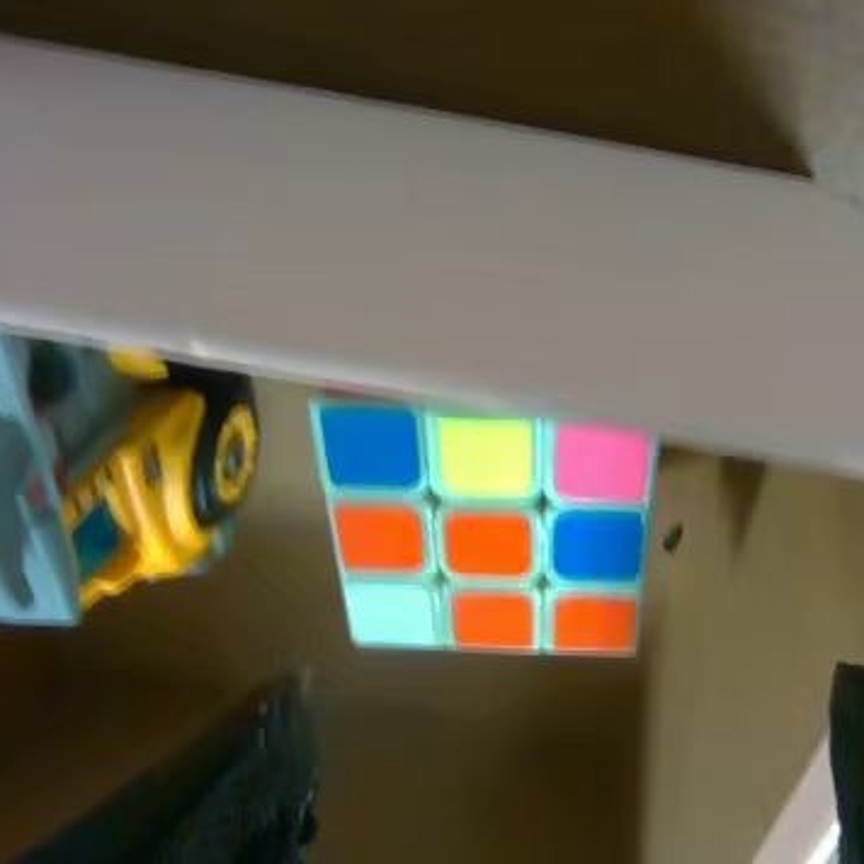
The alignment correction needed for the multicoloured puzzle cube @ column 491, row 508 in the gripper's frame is 0.4 inches to the left and 0.1 inches up.
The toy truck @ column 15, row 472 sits 3.5 inches from the gripper's fingertips.
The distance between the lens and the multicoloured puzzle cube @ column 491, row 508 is 5.3 inches.
